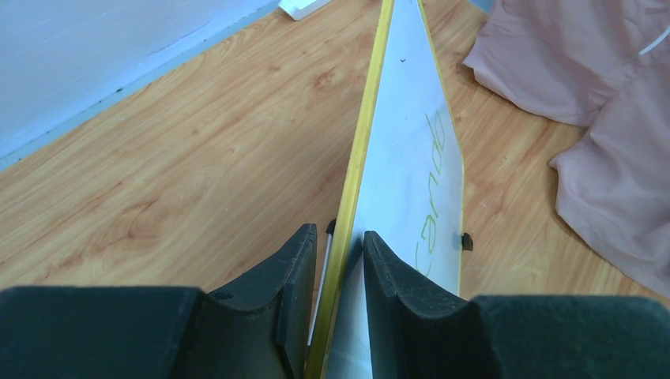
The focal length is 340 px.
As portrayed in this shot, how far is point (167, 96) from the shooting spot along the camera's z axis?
43.7 centimetres

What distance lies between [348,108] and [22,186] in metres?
0.388

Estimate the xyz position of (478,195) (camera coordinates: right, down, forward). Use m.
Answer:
(0.184, 0.003, 0.456)

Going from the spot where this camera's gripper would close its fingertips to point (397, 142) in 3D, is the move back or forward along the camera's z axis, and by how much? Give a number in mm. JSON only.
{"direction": "forward", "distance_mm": 52}

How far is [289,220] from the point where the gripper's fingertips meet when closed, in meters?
0.253

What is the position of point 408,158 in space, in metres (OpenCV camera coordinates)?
(0.043, -0.022, 0.221)

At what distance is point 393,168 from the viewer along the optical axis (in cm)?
19.4

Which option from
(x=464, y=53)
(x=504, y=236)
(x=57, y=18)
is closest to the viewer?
(x=57, y=18)

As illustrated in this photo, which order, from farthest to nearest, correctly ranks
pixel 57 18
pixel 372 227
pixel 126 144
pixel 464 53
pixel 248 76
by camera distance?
1. pixel 464 53
2. pixel 248 76
3. pixel 126 144
4. pixel 57 18
5. pixel 372 227

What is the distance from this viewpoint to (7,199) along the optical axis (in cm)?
35.2

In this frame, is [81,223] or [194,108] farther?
[194,108]

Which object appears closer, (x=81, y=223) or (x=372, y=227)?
(x=372, y=227)

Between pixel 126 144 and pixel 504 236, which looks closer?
pixel 126 144

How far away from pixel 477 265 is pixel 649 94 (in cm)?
32.6

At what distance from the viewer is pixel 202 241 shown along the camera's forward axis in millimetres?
368

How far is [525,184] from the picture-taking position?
0.478m

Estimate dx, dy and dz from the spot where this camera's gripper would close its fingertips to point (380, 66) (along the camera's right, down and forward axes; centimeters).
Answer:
(2.1, -8.5, 3.0)

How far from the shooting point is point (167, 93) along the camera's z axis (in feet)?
1.442

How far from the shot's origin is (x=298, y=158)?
0.433m

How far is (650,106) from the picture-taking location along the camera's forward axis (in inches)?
17.57

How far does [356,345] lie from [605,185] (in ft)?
1.588

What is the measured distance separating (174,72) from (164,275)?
273 mm

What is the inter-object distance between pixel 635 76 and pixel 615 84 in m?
0.023

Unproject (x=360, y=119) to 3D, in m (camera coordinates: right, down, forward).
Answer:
(0.009, -0.035, 0.165)

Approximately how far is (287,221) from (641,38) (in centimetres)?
49.6

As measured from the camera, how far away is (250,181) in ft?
1.338

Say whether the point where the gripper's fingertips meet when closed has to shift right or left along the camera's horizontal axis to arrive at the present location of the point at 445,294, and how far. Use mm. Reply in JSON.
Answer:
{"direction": "right", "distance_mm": 25}
